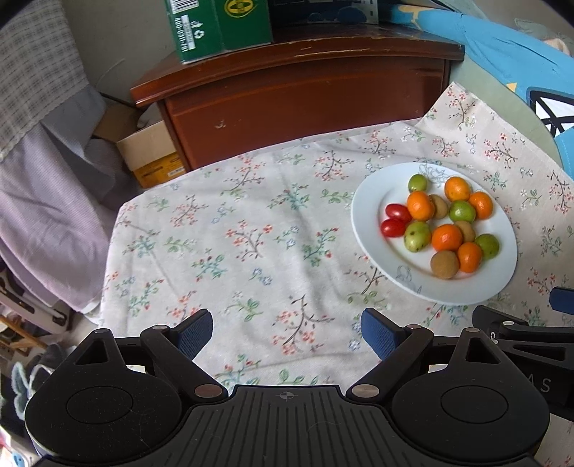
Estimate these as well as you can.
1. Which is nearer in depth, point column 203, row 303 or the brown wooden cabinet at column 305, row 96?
point column 203, row 303
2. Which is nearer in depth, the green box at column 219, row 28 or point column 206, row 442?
point column 206, row 442
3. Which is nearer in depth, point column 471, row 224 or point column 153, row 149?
point column 471, row 224
